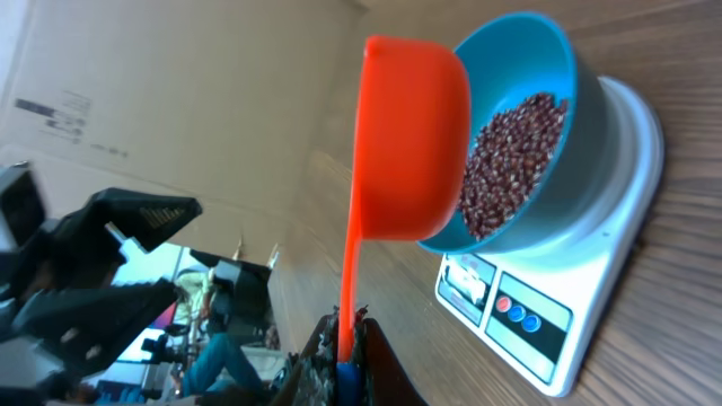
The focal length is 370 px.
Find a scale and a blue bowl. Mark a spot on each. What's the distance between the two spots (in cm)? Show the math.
Scale: pixel (527, 294), depth ≈ 26.9 cm
Blue bowl: pixel (517, 55), depth ≈ 27.1 cm
Offset across the image ≈ 17.8 cm
Depth offset = 27.1 - 26.9 = 0.2 cm
Total distance = √(offset across the image² + depth offset²) = √(17.8² + 0.2²) = 17.8 cm
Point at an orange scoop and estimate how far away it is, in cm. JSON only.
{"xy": [412, 114], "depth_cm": 9.1}
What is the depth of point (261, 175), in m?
1.01
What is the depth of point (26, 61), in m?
0.77
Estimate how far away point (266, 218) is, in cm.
105.9
